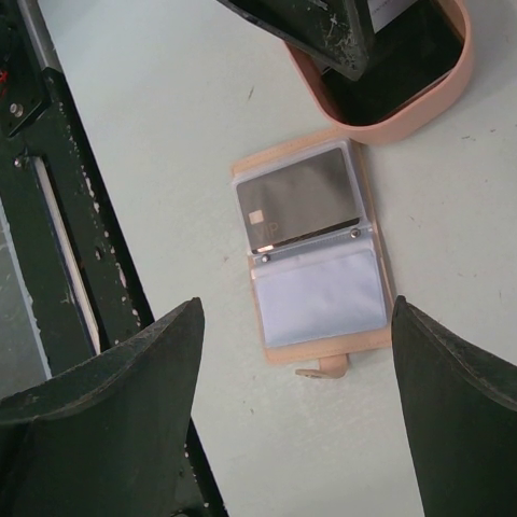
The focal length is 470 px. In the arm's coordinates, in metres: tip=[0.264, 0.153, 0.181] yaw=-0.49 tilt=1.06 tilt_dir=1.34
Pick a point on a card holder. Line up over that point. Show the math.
Card holder: at (302, 191)
Spot straight below the gripper: (408, 311)
Offset right in the picture: about -0.068 m
Offset up in the picture: about 0.084 m
Picture right, in the arm's axes = (cos(yaw), sin(yaw)) = (cos(-0.49), sin(-0.49)) = (0.882, -0.471)
Picture up, in the arm's axes = (-sin(yaw), cos(yaw)) = (0.471, 0.882)
Move = offset right * picture right + offset up * picture up = -0.068 * (0.882, -0.471) + 0.084 * (0.471, 0.882) = (-0.020, 0.106) m
Target = tip + move = (0.264, 0.153) + (-0.020, 0.106) = (0.244, 0.259) m
Distance to move = sqrt((-0.020)^2 + 0.106^2) = 0.108 m
Lined up already (within 0.02 m)? 0.108 >= 0.02, so no
